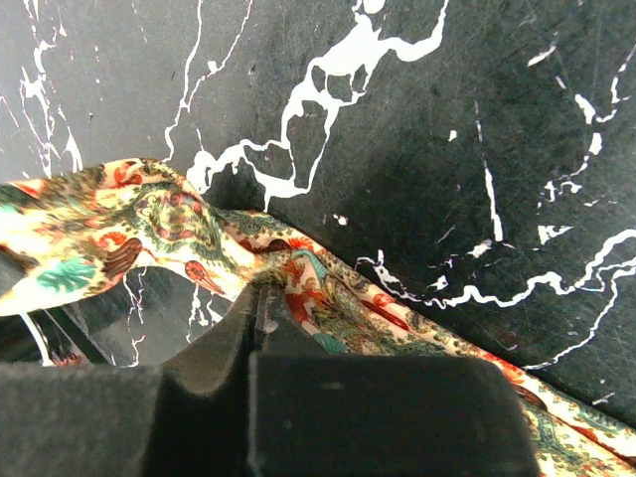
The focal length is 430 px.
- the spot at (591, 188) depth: 3.5 inches
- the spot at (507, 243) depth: 4.0 inches
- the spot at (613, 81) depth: 3.2 inches
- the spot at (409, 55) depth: 3.8 inches
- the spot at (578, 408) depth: 4.1 inches
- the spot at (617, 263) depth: 3.6 inches
